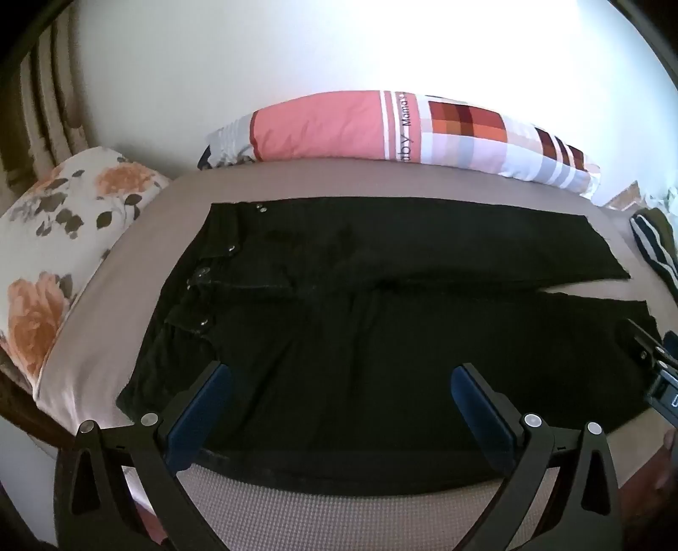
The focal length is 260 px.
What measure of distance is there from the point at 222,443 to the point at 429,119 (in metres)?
0.60

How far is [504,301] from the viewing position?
25.7 cm

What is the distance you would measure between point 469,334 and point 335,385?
14.0 centimetres

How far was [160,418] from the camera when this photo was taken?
0.208ft

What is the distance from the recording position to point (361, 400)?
20.1 centimetres

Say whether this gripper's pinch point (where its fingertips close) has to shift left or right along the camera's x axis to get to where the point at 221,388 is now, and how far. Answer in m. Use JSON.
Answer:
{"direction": "left", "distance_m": 0.050}

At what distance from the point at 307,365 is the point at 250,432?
0.258ft

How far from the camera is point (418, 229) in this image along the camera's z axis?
1.132 feet

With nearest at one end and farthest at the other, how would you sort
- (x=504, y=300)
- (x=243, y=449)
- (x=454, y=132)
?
(x=243, y=449)
(x=504, y=300)
(x=454, y=132)

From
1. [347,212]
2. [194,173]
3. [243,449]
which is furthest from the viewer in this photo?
[194,173]

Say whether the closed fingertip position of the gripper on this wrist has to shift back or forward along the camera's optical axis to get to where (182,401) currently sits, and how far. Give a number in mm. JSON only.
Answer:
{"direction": "back", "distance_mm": 56}

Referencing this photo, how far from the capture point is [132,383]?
19.0cm

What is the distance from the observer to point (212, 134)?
54.9 cm

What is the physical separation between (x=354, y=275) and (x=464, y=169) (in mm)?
426

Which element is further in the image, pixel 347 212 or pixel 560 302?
pixel 347 212

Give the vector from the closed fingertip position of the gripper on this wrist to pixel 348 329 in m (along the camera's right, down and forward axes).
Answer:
(0.008, 0.007, 0.115)

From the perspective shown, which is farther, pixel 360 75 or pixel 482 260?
pixel 360 75

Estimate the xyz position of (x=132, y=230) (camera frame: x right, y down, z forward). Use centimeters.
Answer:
(-44.1, -11.9, 41.6)

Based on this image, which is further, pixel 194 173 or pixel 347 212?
pixel 194 173

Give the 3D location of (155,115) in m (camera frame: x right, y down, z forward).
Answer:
(-0.554, -0.516, 0.507)

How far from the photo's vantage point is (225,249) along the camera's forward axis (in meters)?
0.32

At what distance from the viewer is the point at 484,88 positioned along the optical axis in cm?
40.3

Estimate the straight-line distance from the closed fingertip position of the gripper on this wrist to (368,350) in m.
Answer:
0.11

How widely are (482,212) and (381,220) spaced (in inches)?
7.14

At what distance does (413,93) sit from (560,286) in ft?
1.62

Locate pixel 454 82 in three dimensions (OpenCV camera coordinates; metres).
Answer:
(0.260, -0.462, 0.413)

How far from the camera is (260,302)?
26.6cm
